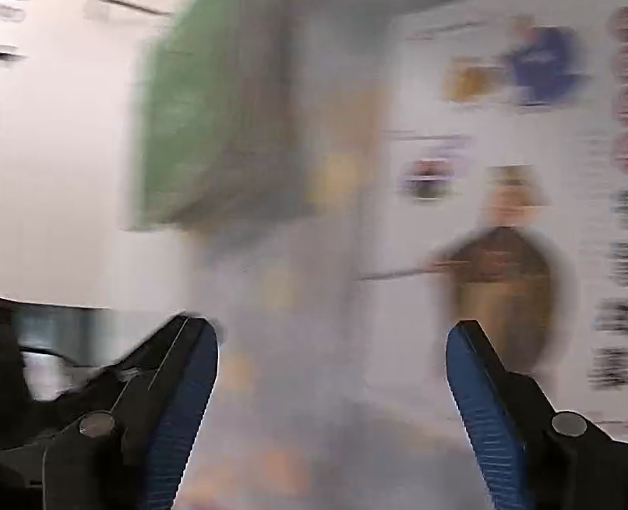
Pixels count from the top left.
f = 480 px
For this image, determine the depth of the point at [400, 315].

0.258 meters

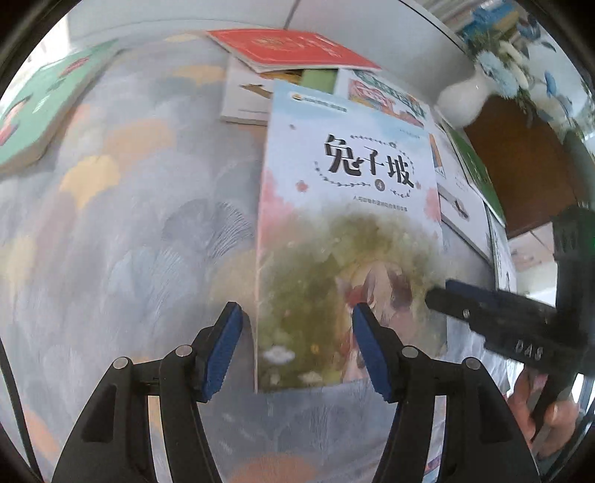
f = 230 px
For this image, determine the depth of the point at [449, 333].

0.175 meters

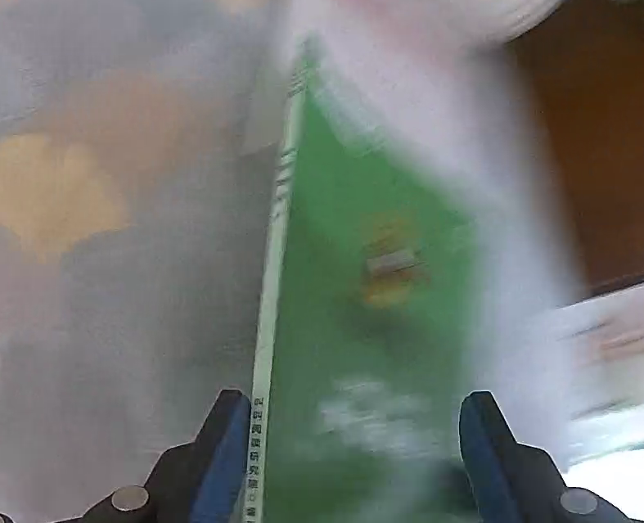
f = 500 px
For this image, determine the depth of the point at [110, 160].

0.153 meters

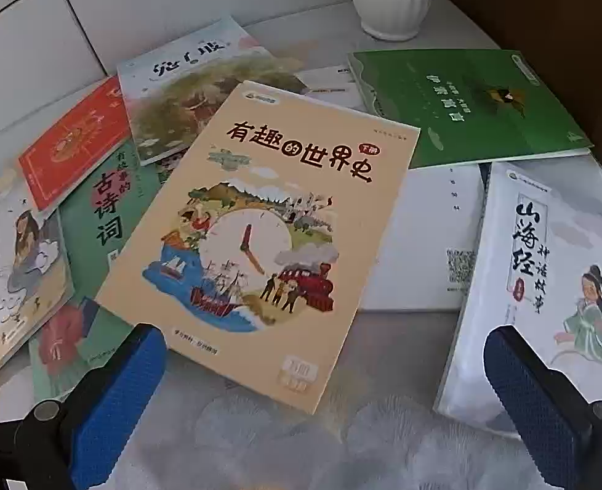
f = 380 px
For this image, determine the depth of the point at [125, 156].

0.322 meters

